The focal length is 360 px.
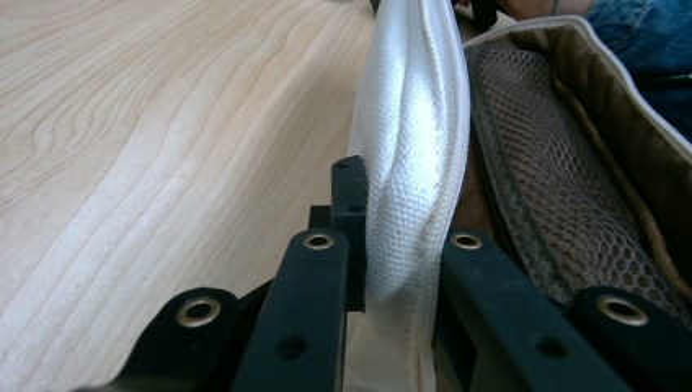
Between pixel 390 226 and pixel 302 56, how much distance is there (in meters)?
0.216

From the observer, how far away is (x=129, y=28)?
22.7 centimetres

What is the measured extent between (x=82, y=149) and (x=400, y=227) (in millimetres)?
169

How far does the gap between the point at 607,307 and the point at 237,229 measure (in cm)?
15.0

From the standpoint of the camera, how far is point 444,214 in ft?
0.268

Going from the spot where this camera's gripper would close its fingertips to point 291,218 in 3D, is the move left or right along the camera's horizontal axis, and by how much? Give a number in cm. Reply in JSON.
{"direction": "left", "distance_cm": 3.9}

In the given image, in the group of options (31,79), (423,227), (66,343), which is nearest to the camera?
(423,227)

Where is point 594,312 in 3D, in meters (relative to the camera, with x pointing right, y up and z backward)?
(0.042, -0.019, -0.059)

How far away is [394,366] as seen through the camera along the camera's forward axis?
0.298ft

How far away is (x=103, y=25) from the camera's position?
0.724 feet

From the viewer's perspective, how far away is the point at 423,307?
0.080m

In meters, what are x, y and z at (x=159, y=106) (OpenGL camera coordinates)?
(-0.106, 0.050, -0.199)

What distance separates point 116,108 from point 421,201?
0.604 ft

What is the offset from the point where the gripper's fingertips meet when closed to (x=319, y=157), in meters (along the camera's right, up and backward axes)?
(-0.026, 0.025, -0.103)

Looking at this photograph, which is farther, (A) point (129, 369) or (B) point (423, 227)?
(B) point (423, 227)

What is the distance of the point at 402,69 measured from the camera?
95mm

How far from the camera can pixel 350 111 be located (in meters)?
0.246

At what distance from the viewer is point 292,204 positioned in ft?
0.626

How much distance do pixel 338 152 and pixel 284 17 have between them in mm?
142

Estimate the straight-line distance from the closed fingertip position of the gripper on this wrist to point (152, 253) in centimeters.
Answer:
10.7

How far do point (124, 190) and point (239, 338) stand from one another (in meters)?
0.139

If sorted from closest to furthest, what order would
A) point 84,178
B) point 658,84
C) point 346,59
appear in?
point 84,178 → point 346,59 → point 658,84

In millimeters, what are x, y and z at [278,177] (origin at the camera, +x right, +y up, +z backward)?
(-38, 11, -198)

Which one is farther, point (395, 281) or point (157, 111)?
point (157, 111)

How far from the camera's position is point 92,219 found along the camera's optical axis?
15.5 cm

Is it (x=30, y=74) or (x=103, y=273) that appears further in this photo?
(x=30, y=74)

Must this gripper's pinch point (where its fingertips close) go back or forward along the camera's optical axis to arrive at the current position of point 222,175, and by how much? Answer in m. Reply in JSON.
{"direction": "forward", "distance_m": 0.076}
